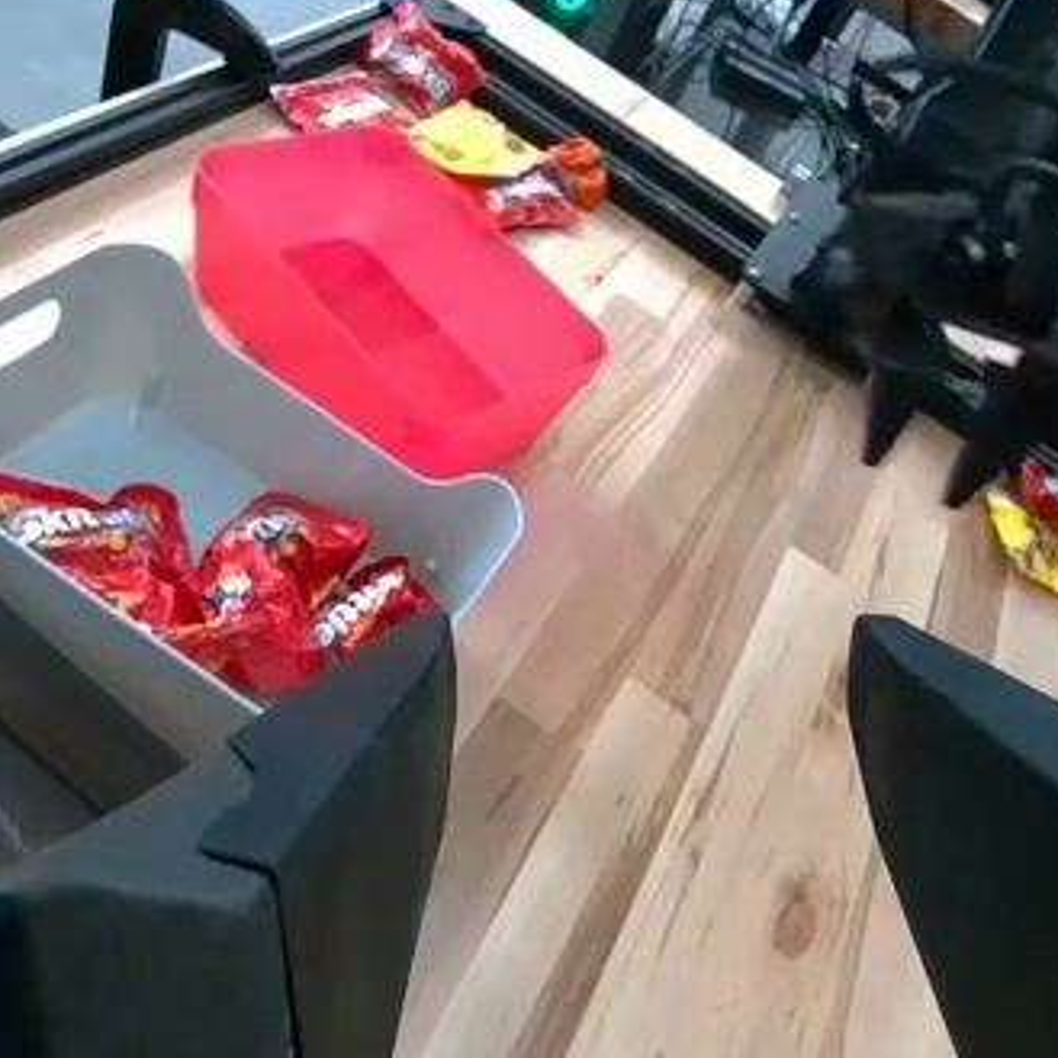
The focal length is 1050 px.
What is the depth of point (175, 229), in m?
0.536
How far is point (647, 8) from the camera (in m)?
2.045
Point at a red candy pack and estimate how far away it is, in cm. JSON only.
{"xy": [438, 72], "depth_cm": 70.3}
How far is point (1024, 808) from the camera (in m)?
0.075
